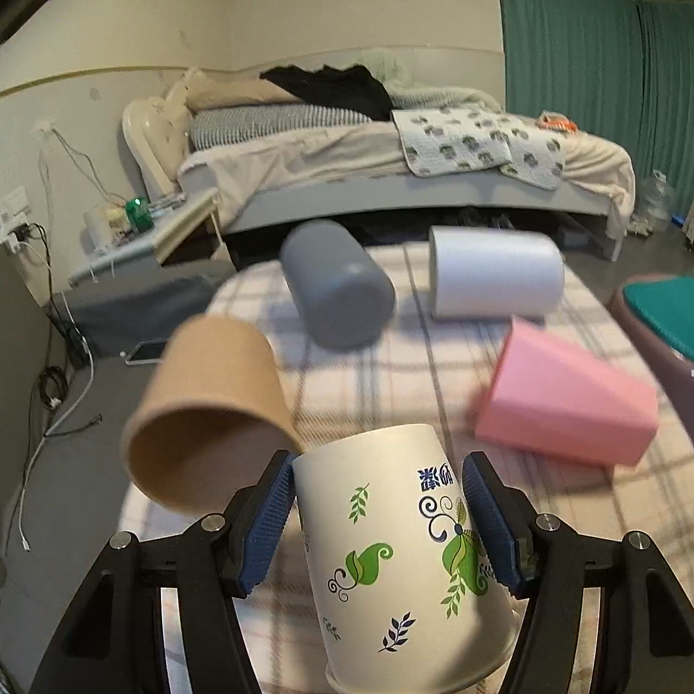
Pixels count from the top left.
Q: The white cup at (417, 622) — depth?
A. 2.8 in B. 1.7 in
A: A
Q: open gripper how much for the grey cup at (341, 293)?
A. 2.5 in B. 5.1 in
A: A
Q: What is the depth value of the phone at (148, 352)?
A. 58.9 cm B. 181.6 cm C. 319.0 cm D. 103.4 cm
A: A
